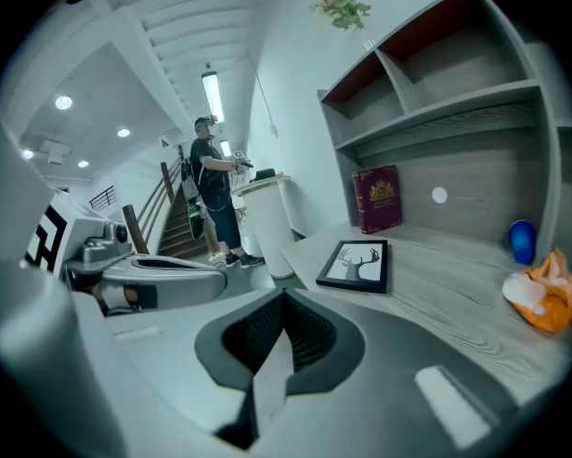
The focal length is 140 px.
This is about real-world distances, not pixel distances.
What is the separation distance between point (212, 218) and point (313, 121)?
3.784 ft

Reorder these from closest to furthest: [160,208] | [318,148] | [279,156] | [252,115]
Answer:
1. [318,148]
2. [279,156]
3. [252,115]
4. [160,208]

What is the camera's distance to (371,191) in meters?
0.418

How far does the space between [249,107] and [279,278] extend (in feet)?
8.329

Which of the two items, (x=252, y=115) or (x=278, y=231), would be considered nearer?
(x=278, y=231)

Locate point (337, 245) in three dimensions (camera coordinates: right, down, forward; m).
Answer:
(0.166, 0.055, 0.436)

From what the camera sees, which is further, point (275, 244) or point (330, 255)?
point (275, 244)

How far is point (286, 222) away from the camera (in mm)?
1054

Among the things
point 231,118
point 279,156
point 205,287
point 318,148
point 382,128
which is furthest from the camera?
point 231,118

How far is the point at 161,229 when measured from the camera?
2712mm

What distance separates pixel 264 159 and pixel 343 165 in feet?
6.003

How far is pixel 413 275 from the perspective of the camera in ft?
0.742

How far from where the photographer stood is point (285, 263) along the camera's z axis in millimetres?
1051

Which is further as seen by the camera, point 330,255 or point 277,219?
point 277,219

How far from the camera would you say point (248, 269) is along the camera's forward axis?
1.374 meters

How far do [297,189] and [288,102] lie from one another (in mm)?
762

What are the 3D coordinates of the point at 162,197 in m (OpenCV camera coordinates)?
(-3.401, -0.840, 3.095)

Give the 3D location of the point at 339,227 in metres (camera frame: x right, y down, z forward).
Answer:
(0.239, -0.007, 0.606)

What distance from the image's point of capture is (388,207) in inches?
16.75

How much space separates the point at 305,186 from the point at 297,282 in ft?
2.542

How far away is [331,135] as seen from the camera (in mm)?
470

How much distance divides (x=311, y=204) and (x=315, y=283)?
0.936 m

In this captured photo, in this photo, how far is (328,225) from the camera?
40.71 inches
